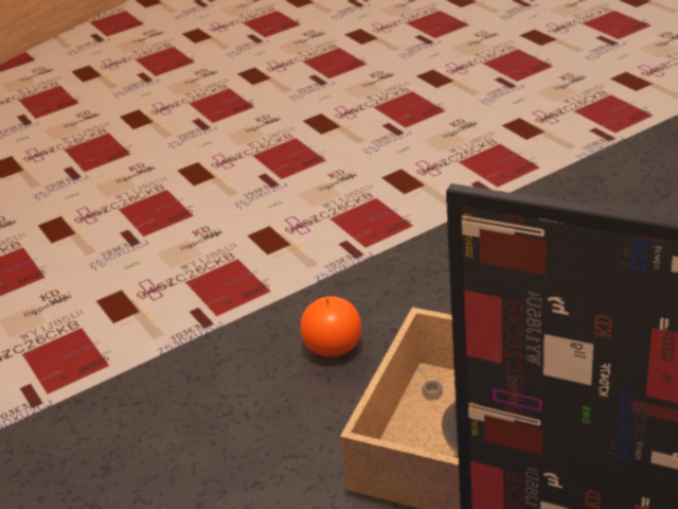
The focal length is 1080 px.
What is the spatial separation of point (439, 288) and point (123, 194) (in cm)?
164.9

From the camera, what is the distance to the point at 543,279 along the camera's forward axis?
0.600 meters

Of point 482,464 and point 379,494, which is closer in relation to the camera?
point 482,464

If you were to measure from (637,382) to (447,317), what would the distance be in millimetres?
538

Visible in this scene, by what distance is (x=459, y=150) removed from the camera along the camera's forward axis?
2818 mm

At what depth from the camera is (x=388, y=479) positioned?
40.73 inches

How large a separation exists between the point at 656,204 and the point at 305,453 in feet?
1.971

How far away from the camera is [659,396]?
0.613 meters

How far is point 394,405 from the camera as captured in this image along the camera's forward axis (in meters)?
1.142

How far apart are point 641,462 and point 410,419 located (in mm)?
499

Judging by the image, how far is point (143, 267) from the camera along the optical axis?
99.64 inches

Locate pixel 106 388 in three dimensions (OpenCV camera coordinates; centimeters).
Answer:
(-26.3, 15.2, 122.5)

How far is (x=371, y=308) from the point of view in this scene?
1.295 metres

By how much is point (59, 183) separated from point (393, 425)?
6.414 feet

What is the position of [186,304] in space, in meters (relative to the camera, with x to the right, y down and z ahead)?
(-0.337, 0.112, 2.401)

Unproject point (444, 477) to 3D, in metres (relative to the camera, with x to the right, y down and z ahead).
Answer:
(0.097, 0.206, 1.000)

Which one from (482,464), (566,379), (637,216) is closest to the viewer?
(637,216)

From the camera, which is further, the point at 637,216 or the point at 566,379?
the point at 566,379

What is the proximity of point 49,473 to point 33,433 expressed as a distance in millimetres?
68

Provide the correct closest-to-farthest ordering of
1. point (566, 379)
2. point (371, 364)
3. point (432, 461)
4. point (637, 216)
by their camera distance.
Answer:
point (637, 216) < point (566, 379) < point (432, 461) < point (371, 364)

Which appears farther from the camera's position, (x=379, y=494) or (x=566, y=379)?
(x=379, y=494)

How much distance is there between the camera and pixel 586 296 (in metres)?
0.594

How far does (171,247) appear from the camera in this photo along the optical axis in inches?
101.84
